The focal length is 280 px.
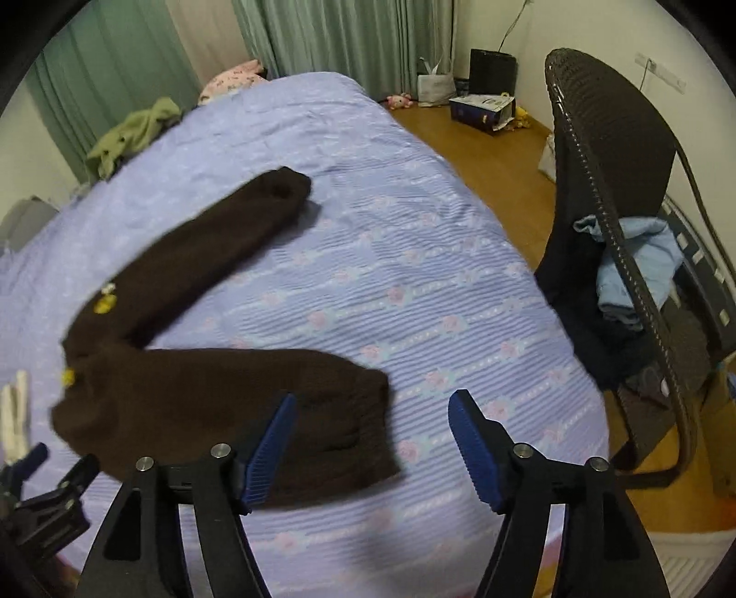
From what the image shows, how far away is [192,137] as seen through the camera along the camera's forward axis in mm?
635

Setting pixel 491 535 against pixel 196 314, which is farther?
pixel 196 314

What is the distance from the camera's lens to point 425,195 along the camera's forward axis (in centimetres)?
38.3

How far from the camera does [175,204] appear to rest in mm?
428

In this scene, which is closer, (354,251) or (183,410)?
(183,410)

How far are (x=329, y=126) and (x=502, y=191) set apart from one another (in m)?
0.932

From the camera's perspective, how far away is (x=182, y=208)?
415 mm

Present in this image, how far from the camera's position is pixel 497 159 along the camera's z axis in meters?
1.258

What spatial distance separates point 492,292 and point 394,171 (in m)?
0.257

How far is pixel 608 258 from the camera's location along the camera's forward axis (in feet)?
1.205

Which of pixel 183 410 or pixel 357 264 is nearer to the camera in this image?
pixel 183 410

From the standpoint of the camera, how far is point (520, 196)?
1.102 meters

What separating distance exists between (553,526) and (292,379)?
0.915 ft

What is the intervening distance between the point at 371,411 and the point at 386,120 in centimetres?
61.6

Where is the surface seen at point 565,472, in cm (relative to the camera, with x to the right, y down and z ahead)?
(5.8, 4.7, 6.2)

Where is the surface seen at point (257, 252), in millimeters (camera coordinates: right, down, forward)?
(-151, -84, 343)

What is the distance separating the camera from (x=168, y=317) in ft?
0.982

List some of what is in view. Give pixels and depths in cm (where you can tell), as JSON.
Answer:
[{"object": "dark wicker chair", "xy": [612, 229]}, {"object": "pants", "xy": [221, 395], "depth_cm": 22.8}, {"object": "wooden floor", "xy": [497, 175], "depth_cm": 118.7}]
